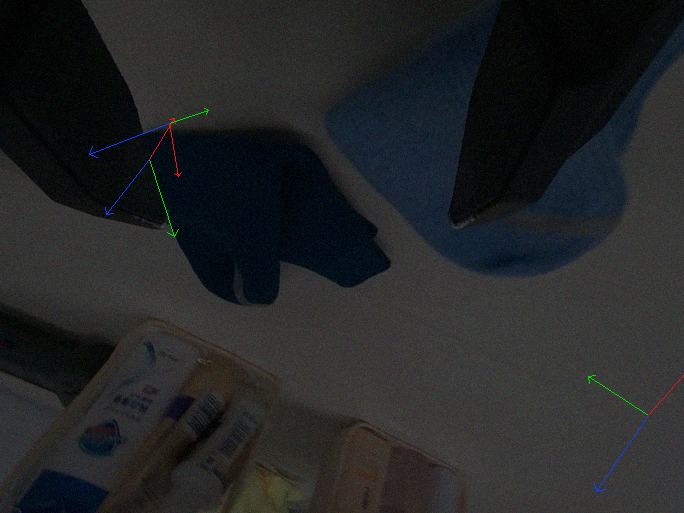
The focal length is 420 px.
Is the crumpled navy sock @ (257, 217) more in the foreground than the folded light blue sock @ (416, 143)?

nope

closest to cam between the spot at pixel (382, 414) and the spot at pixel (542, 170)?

the spot at pixel (542, 170)

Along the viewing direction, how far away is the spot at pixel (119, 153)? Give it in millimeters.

82 millimeters

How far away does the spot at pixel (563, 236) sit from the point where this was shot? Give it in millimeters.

159 millimeters

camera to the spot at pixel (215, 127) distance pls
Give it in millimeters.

175 millimeters

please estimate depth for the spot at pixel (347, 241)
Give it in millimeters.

187 millimeters

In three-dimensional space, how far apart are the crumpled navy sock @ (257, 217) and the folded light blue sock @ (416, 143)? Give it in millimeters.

73 millimeters

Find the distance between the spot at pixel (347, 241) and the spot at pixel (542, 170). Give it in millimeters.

124 millimeters

